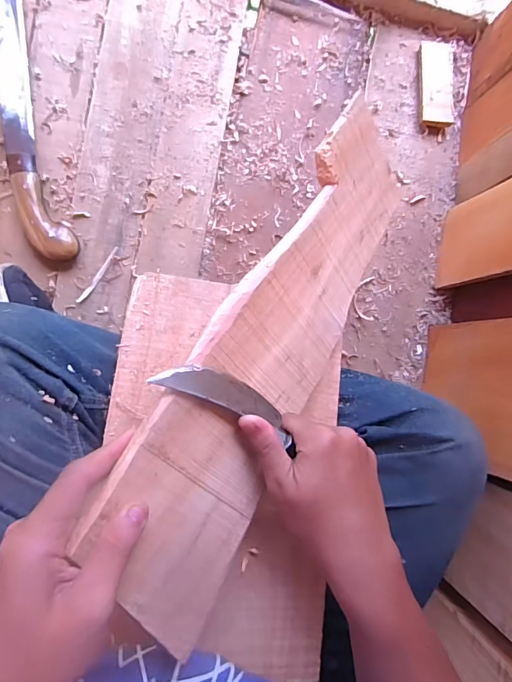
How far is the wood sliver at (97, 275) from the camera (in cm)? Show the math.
Opposite edges: (119, 249), (78, 304)
Actual span ≈ 9.0 cm
Span in pixels = √((119 - 78)² + (304 - 249)²) = 69 px
Focal length ≈ 430 px
Depth = focal length × actual span / span in pixels = 430 × 9.0 / 69 = 56.1 cm
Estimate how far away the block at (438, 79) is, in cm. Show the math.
Opposite edges: (435, 41), (436, 126)
Actual span ≈ 12.3 cm
Span in pixels = √((436 - 435)² + (126 - 41)²) = 85 px
Depth = focal length × actual span / span in pixels = 430 × 12.3 / 85 = 62.2 cm
